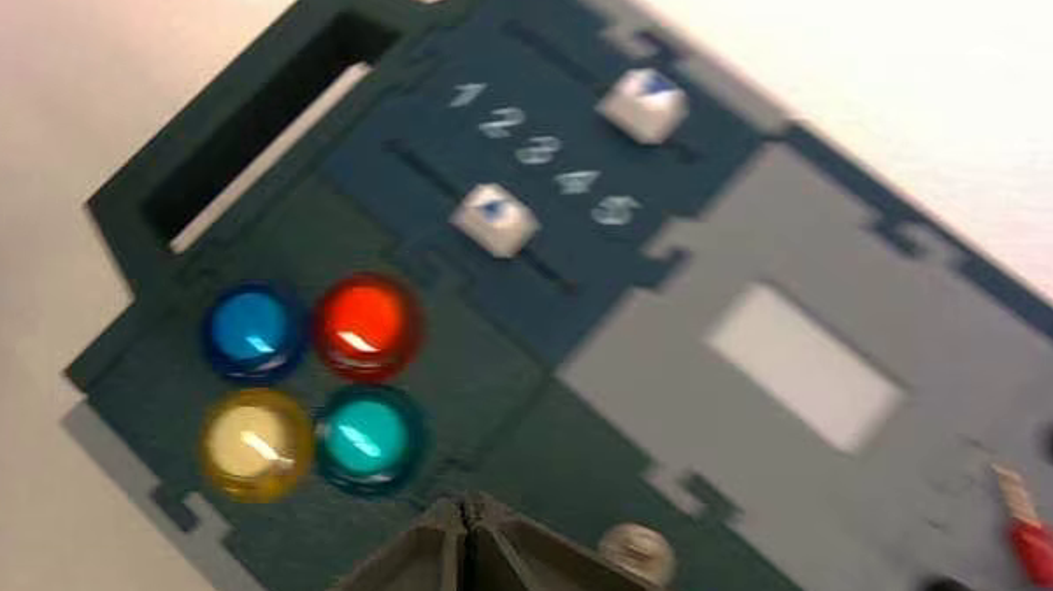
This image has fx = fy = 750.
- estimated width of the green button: 3.2 cm
